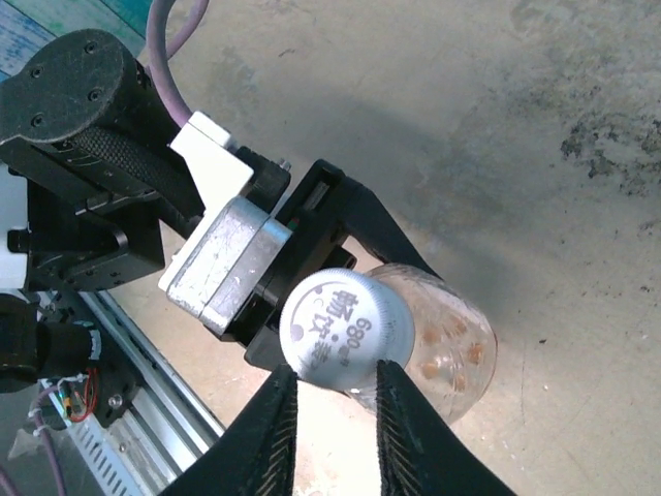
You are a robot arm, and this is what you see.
What distance separates the white bottle cap from the camera? Answer: about 9.8cm
Planning a pinch grasp on the white bottle cap: how wide is it? Answer: about 3.4cm
